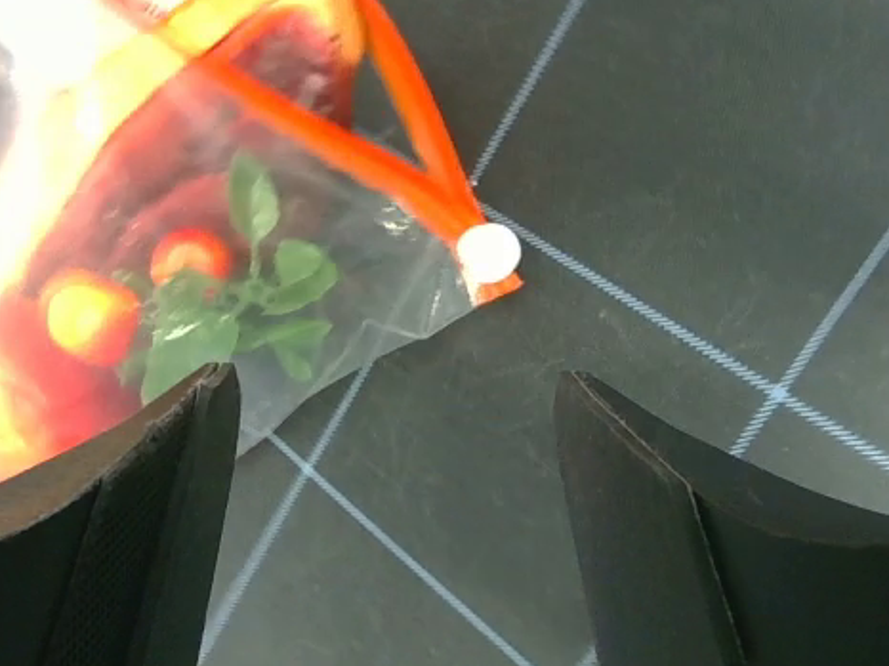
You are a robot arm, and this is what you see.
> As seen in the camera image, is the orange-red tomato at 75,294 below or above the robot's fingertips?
In the camera image, the orange-red tomato at 75,294 is above the robot's fingertips.
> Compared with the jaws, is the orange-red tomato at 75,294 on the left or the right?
Left, judging by the image.
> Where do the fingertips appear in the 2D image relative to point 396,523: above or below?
The fingertips appear above point 396,523 in the 2D image.
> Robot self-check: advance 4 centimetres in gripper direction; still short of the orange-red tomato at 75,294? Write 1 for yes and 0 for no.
1
